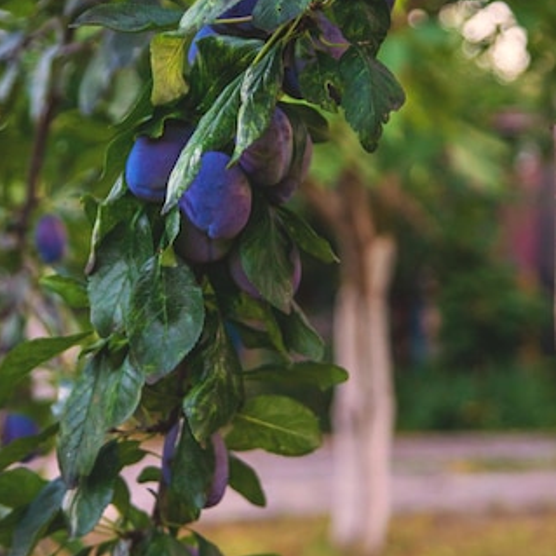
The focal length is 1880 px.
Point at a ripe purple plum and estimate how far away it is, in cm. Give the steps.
Pixel: (218, 197)
Edges: (216, 152), (218, 237)
Size in the image = √((218 - 216)² + (237 - 152)²) = 85 px
Real size ≈ 4.0 cm
Depth = focal length · real size / size in the image = 1880 · 4.0 / 85 = 88.5 cm
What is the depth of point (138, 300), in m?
0.872
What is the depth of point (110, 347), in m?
0.920
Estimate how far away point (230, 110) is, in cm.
83.8
